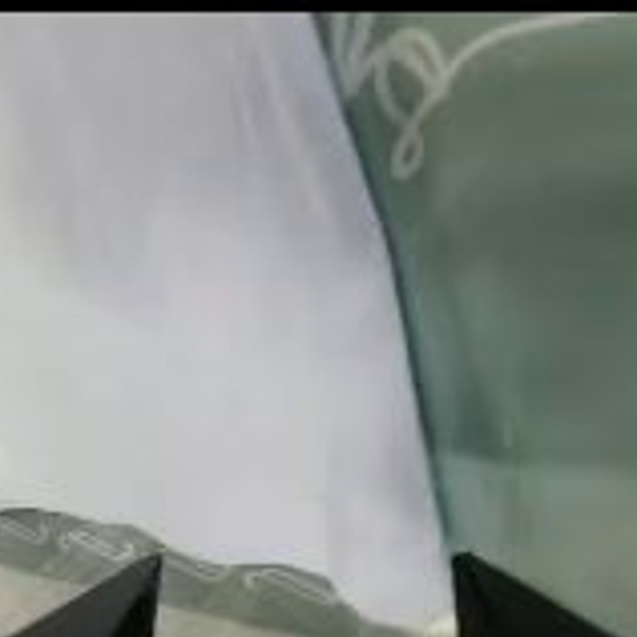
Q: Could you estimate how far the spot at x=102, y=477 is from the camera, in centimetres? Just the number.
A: 25.4
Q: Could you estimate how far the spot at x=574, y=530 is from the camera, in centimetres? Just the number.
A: 17.9
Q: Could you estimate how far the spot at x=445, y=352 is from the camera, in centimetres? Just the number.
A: 17.2
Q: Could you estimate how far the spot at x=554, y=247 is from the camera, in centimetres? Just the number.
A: 15.0
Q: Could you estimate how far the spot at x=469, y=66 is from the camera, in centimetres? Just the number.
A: 14.1
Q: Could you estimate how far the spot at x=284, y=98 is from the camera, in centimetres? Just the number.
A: 16.0
